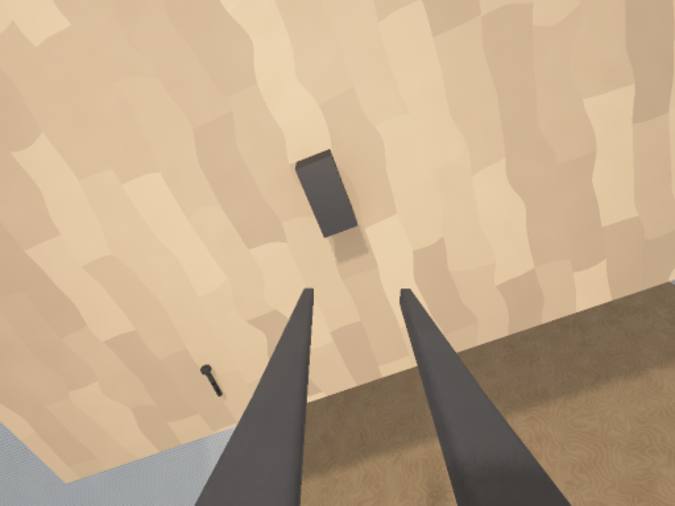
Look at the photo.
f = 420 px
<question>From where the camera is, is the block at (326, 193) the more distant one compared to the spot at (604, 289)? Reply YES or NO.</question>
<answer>NO</answer>
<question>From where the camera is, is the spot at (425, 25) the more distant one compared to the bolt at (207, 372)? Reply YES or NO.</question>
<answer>NO</answer>
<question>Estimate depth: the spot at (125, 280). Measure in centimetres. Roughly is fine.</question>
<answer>~28 centimetres</answer>
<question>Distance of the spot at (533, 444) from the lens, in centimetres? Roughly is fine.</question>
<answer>~60 centimetres</answer>
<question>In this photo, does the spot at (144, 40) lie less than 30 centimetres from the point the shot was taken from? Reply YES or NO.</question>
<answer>YES</answer>
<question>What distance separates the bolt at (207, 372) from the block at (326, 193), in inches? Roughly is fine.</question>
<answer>~6 inches</answer>
